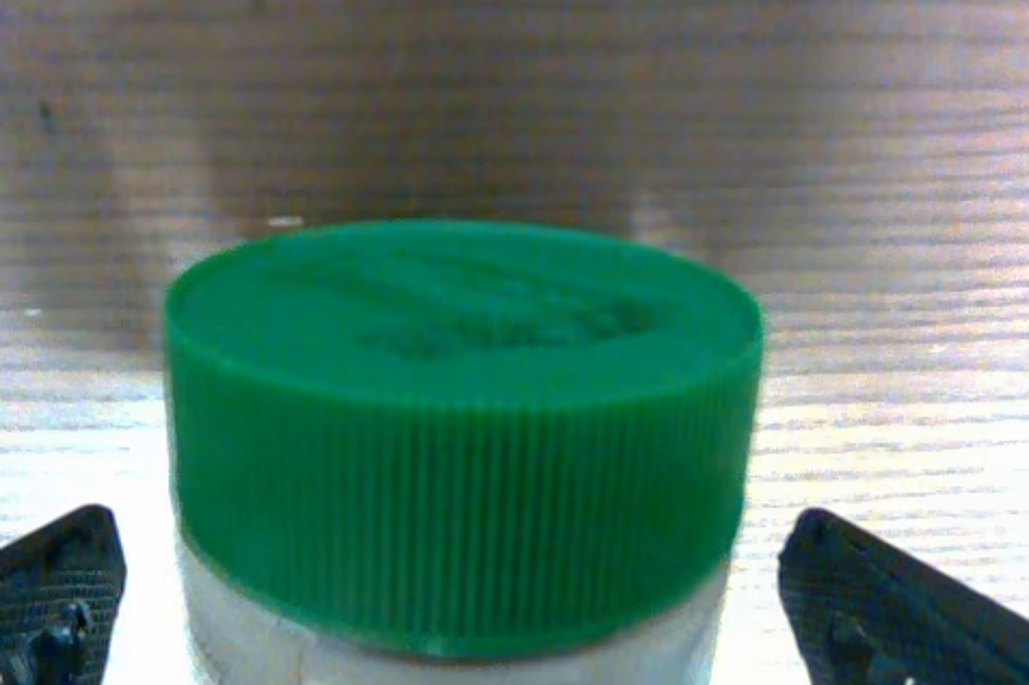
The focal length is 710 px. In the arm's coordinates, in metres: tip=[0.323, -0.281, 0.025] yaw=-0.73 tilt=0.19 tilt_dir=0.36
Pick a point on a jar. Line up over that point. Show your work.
Jar: at (496, 536)
Going straight down, the gripper lands at: (440, 549)
Error right in the image ≈ 0.004 m
Error up in the image ≈ 0.017 m
Image right, in the arm's axes = (cos(yaw), sin(yaw)) = (cos(-0.73), sin(-0.73)) = (0.745, -0.667)
Image up, in the arm's axes = (-sin(yaw), cos(yaw)) = (0.667, 0.745)
Move = error right * image right + error up * image up = 0.004 * (0.745, -0.667) + 0.017 * (0.667, 0.745) = (0.014, 0.010) m
New position = tip + move = (0.323, -0.281) + (0.014, 0.010) = (0.337, -0.271) m
Length of the move = sqrt(0.014^2 + 0.010^2) = 0.017 m
Lined up already (within 0.02 m)? 0.017 < 0.02, so yes
